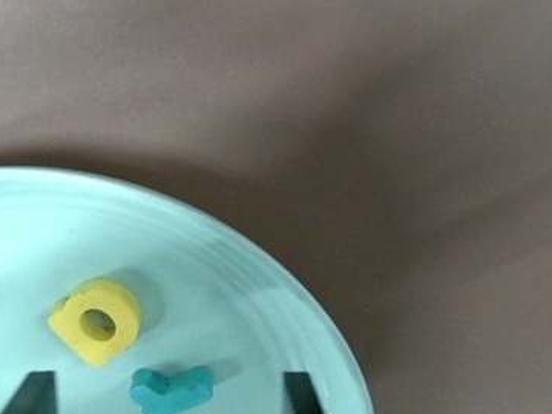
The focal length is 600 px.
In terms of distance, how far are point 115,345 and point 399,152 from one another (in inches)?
4.06

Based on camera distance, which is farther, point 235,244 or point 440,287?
point 440,287

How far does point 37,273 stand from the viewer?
17.7cm

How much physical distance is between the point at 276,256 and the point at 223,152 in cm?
3.8

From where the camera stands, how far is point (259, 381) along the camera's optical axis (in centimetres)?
19.6

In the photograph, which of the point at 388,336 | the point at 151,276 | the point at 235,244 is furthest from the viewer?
the point at 388,336

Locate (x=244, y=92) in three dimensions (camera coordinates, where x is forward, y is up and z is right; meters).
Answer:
(0.166, 0.032, -0.009)

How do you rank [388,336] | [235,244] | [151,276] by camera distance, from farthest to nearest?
[388,336]
[151,276]
[235,244]

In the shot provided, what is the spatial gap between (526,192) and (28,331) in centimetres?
16.0

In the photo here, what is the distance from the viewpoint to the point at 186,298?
0.597ft

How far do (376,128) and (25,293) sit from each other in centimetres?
11.8

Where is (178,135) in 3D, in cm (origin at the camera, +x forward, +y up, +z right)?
(16.9, 2.1, -2.8)

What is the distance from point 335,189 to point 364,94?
1.15 inches

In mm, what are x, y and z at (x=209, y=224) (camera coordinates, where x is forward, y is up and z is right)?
(152, -4, -17)

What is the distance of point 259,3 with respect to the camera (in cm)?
15.7

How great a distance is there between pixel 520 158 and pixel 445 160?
0.85 inches

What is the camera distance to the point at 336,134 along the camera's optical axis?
6.79 inches

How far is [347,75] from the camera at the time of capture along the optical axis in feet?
0.545

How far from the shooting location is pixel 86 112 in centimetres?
16.4

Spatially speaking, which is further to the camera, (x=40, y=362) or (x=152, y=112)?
(x=40, y=362)

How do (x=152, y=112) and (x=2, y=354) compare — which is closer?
(x=152, y=112)

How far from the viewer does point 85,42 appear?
0.157 meters

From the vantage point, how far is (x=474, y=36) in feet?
0.541
